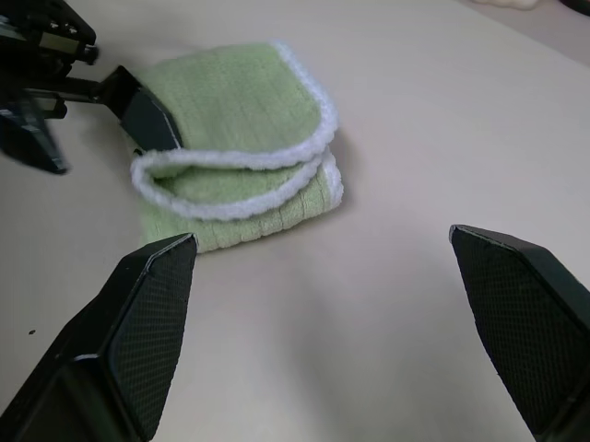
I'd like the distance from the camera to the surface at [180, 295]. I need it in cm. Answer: 9cm.
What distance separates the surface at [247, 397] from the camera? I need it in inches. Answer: 6in.
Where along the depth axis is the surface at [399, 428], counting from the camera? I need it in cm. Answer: 15cm.
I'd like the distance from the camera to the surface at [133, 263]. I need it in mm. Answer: 72mm.
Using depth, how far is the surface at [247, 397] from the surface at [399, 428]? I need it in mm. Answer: 67mm.
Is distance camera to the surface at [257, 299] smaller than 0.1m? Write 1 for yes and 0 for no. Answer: 0
